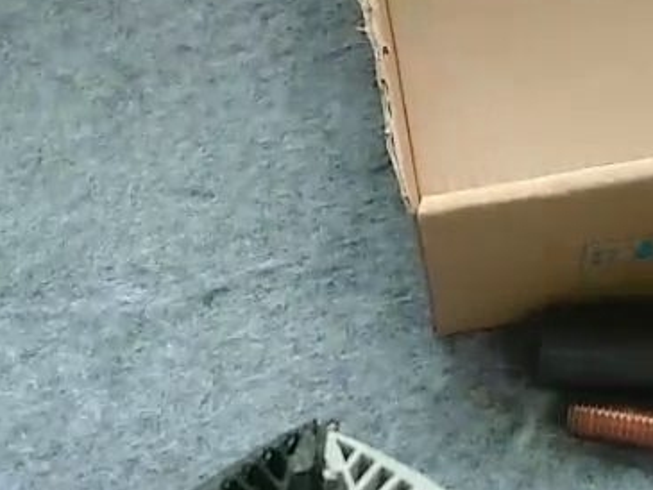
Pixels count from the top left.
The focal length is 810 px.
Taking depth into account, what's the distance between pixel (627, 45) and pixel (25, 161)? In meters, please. 0.182 m or so.
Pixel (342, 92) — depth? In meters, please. Estimated at 0.246 m.
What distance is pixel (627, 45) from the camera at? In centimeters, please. Maybe 22.9 cm.
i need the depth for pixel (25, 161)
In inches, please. I'd estimate 10.2 in.
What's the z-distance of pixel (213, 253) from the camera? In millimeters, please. It's about 223 mm away.
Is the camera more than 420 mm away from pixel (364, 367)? no
